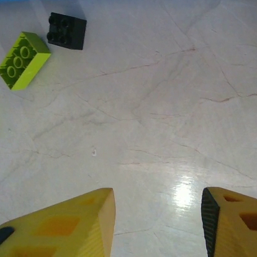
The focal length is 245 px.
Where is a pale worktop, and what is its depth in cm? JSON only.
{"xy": [238, 114], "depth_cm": 21.5}
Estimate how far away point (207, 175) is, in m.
0.236
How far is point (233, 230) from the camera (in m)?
0.060
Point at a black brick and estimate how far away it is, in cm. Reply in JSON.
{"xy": [67, 30], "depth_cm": 24.4}
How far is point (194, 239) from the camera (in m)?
0.253
